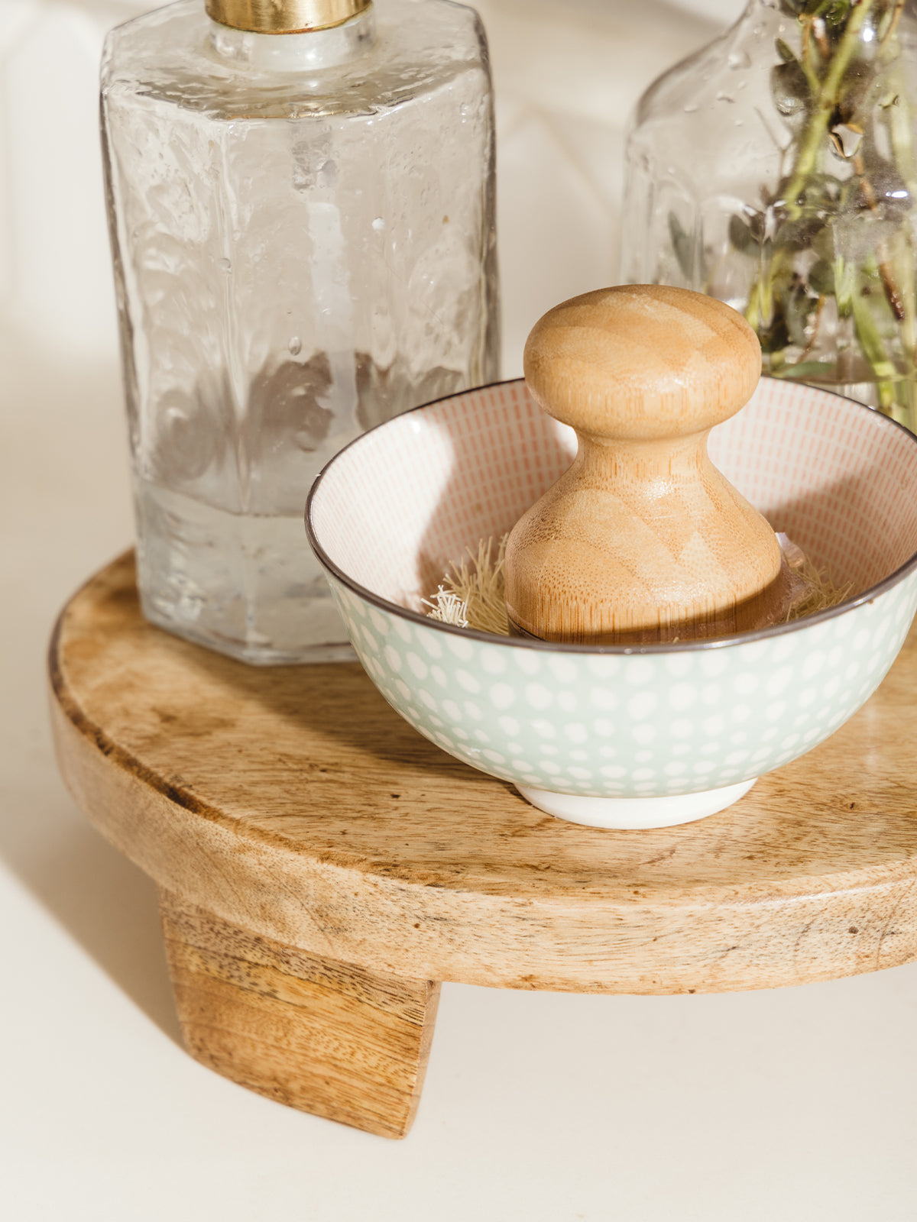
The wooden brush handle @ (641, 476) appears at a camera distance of 17.5 inches.
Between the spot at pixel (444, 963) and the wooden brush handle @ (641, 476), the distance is 4.1 inches.
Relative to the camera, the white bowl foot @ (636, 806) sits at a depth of 17.9 inches.
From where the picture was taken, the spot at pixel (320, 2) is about 19.3 inches away.
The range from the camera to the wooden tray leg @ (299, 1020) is 19.2 inches.
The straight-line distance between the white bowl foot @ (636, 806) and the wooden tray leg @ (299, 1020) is 3.6 inches.
